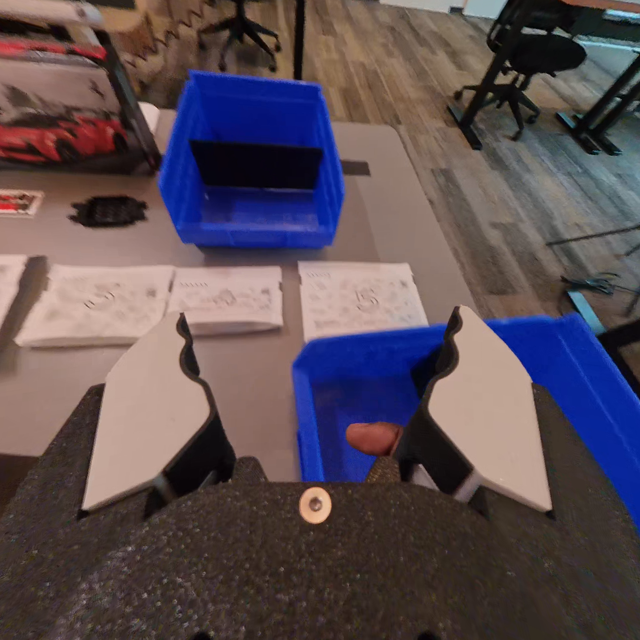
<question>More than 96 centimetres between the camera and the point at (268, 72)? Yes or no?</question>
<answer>Yes</answer>
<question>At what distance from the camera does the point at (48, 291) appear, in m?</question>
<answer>0.320 metres</answer>
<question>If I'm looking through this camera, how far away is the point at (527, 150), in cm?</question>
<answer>202.1 centimetres</answer>
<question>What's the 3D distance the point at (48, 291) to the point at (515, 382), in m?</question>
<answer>0.453 metres</answer>
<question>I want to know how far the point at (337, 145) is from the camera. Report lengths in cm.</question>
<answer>55.5 centimetres</answer>
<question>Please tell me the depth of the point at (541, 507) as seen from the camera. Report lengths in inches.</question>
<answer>2.1 inches</answer>
